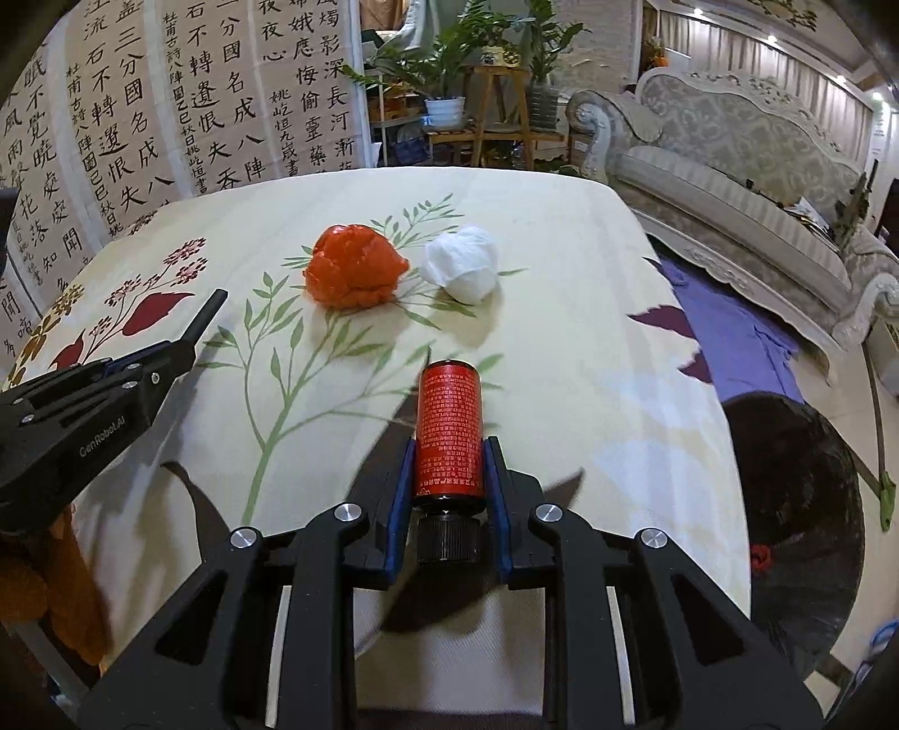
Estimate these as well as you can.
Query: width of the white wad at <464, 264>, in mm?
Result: About 43 mm.
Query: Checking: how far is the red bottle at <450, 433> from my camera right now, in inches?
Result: 4.3 in from the camera.
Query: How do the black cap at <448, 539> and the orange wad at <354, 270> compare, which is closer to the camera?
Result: The black cap is the nearer one.
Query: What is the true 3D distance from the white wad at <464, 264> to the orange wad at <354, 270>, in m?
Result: Straight line: 0.056 m.
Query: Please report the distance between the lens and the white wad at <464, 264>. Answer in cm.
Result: Looks like 16.9 cm.
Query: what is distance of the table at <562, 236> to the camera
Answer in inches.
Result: Around 9.6 in.
